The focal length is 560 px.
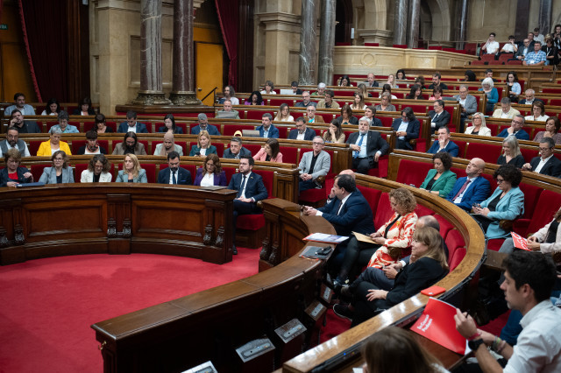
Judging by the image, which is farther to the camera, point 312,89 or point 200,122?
point 312,89

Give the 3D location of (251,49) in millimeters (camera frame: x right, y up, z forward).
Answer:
(-729, 3406, 13859)

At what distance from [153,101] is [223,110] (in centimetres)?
135

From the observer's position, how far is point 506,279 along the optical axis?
2096 millimetres

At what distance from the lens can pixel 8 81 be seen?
35.7 feet

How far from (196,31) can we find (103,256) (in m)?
8.86

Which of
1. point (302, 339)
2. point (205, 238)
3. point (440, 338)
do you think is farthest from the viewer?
point (205, 238)

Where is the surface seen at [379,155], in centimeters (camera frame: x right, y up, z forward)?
(125, 39, 706)

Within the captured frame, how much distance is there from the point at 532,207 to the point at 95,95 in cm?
859

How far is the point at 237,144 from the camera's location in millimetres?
6578

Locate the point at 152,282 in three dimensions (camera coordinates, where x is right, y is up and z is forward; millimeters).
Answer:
(-1082, -809, 4703)

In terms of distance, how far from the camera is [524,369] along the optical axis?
1846 millimetres

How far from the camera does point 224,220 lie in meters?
5.23

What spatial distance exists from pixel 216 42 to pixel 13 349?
1107 cm

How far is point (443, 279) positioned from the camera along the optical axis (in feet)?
8.23

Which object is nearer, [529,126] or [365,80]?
[529,126]

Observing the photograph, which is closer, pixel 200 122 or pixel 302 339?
pixel 302 339

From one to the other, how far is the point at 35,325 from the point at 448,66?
14.4m

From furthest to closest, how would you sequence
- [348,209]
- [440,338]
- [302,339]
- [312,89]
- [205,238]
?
[312,89]
[205,238]
[348,209]
[302,339]
[440,338]

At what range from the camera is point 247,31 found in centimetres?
1371

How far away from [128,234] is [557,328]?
430cm

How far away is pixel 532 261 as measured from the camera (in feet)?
6.59

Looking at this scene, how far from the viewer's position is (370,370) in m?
1.49
